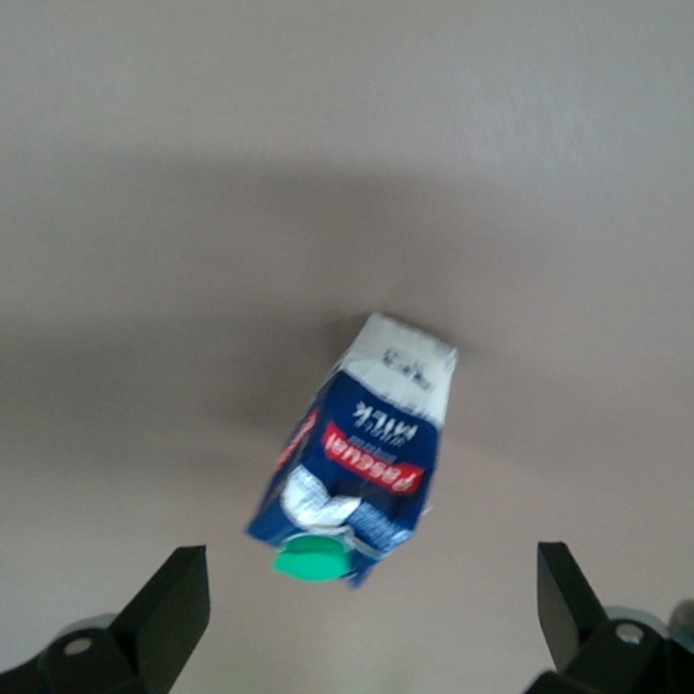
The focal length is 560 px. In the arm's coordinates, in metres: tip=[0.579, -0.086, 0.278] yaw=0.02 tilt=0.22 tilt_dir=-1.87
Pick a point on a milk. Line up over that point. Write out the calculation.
Milk: pixel (356, 456)
Spot straight below the gripper: (416, 309)
Offset right in the image: about -0.023 m
Offset up in the image: about -0.033 m
Image right, in the arm's axes = (cos(yaw), sin(yaw)) = (cos(0.02), sin(0.02)) = (1.000, 0.020)
Image up, in the arm's axes = (-sin(yaw), cos(yaw)) = (-0.020, 1.000)
Move = offset right * image right + offset up * image up = -0.023 * (1.000, 0.020) + (-0.033) * (-0.020, 1.000) = (-0.022, -0.033) m
Target = tip + move = (0.579, -0.086) + (-0.022, -0.033) = (0.557, -0.119) m
Length of the move = sqrt((-0.022)^2 + (-0.033)^2) = 0.040 m
Lined up already (within 0.02 m)? 0.040 >= 0.02, so no
